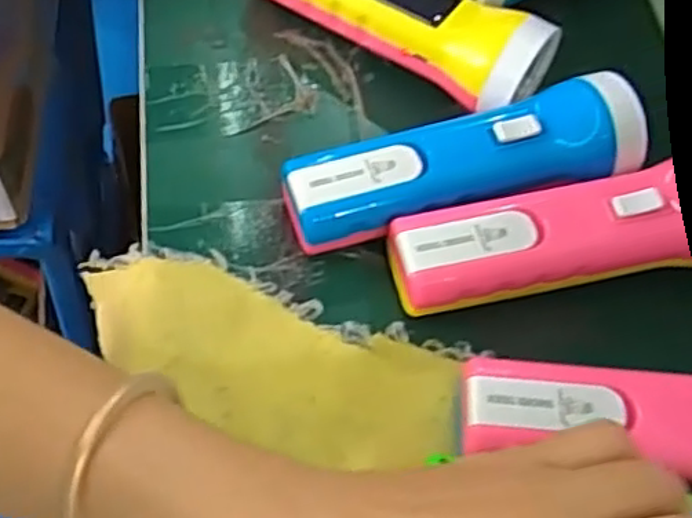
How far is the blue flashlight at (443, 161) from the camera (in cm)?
37.6
